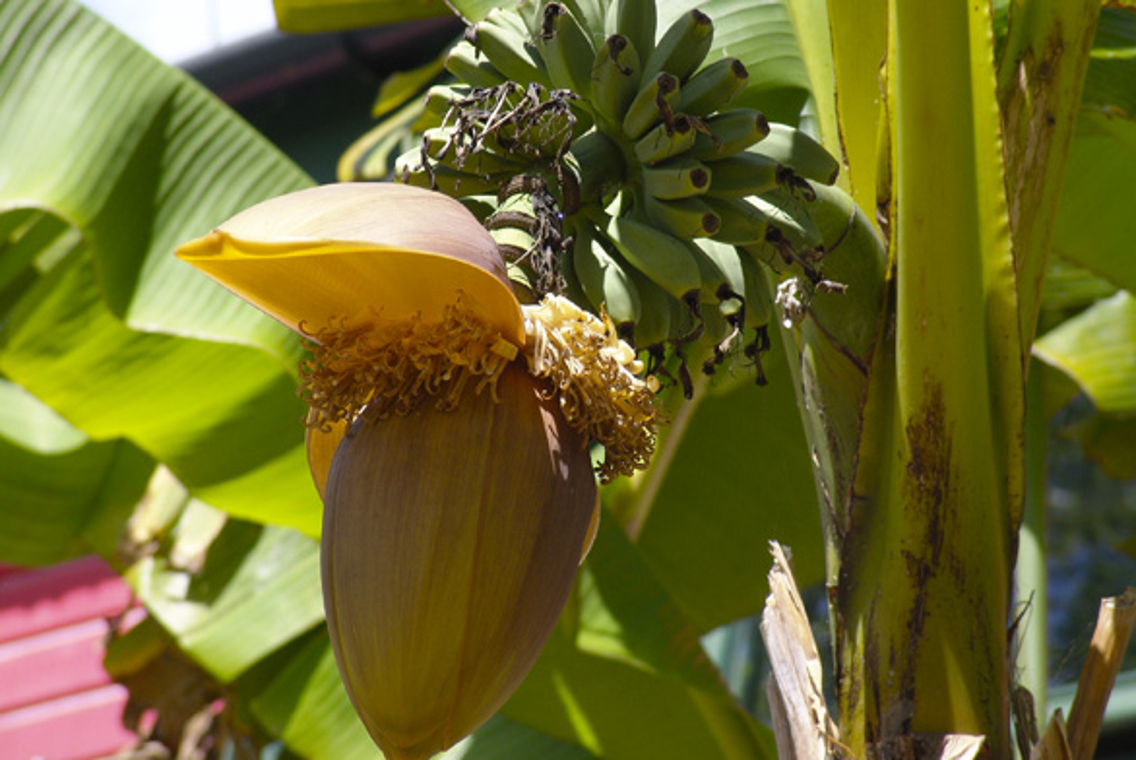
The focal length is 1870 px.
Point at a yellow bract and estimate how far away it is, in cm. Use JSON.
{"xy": [359, 260], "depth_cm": 100.9}
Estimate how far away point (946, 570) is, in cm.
126.8
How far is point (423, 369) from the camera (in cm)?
104.7
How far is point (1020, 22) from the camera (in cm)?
136.3
